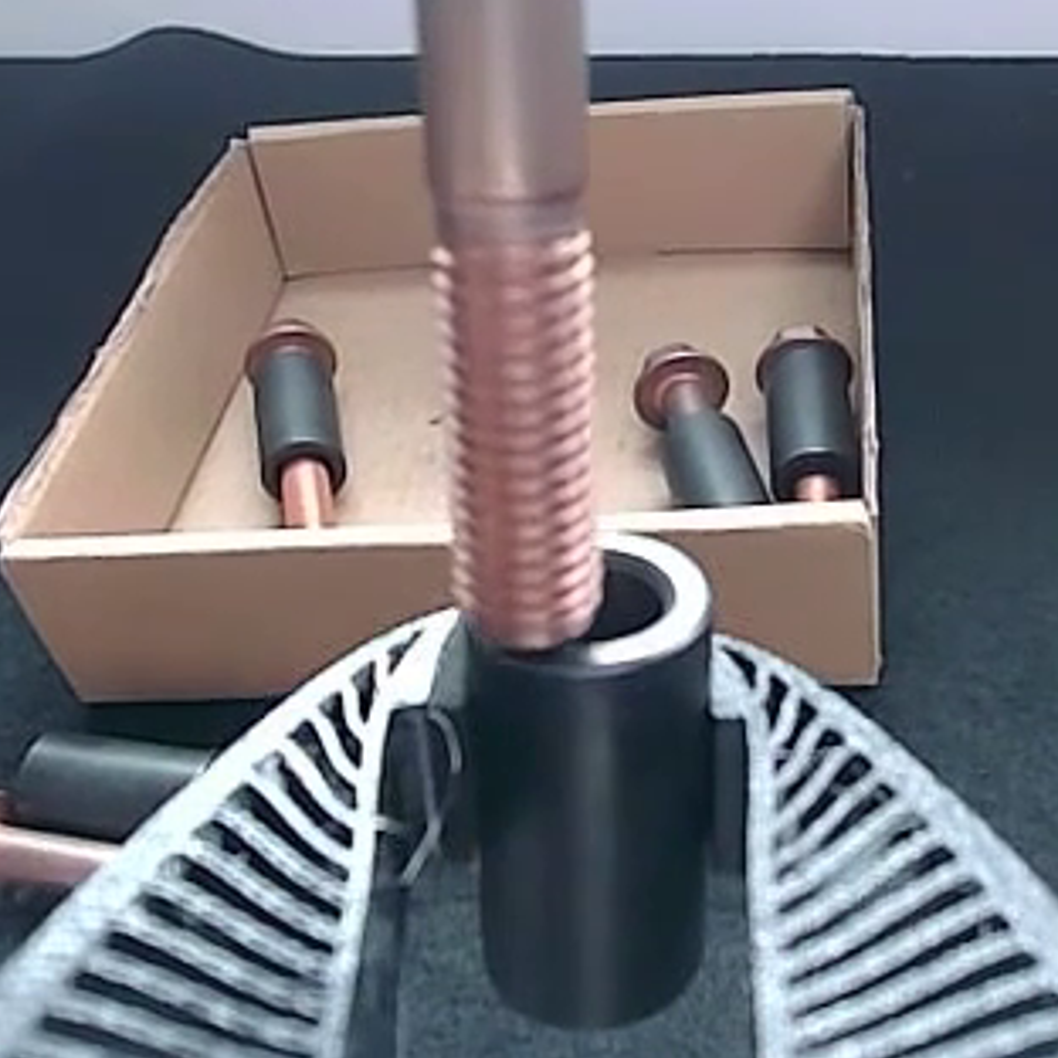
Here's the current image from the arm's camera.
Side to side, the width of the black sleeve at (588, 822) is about 20 mm.
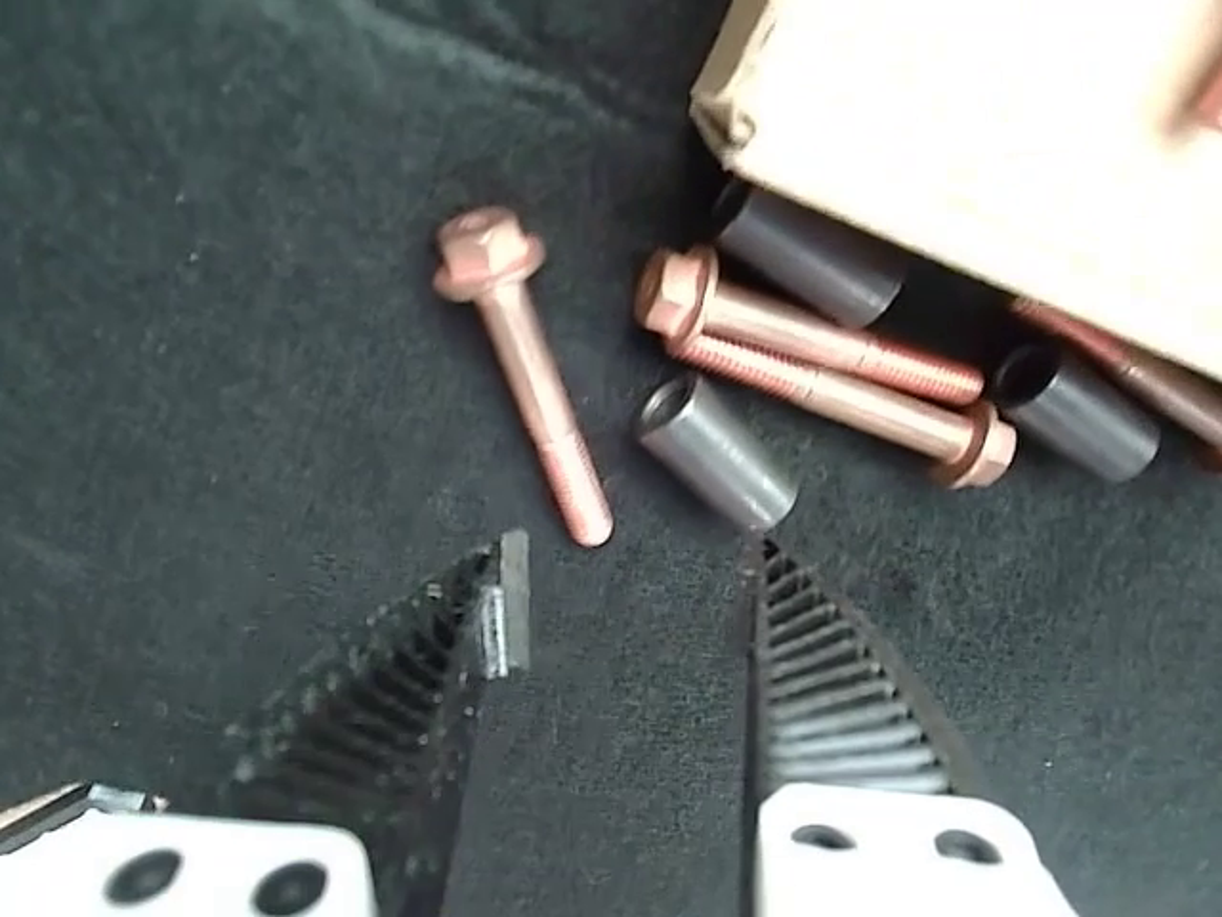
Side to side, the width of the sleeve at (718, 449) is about 16 mm.
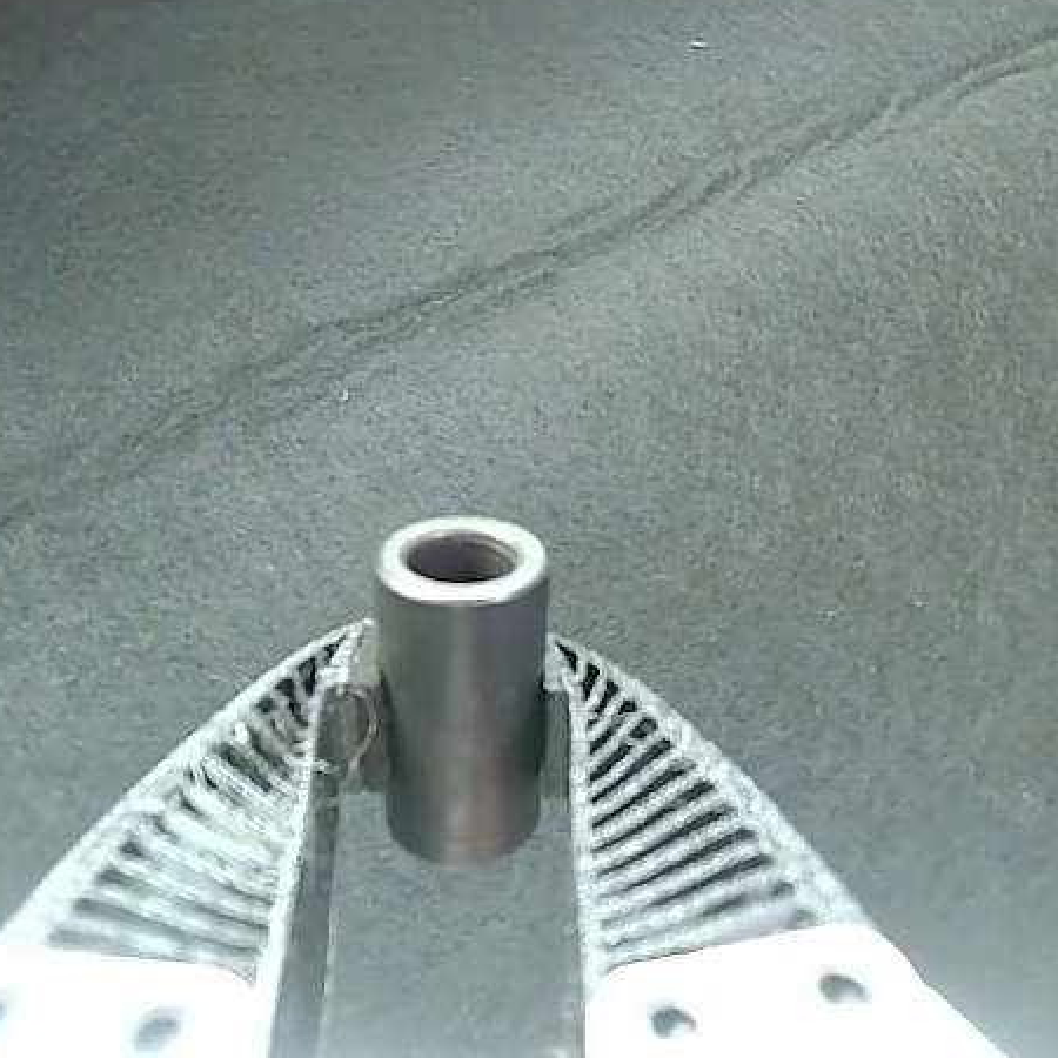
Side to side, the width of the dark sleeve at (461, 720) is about 18 mm.
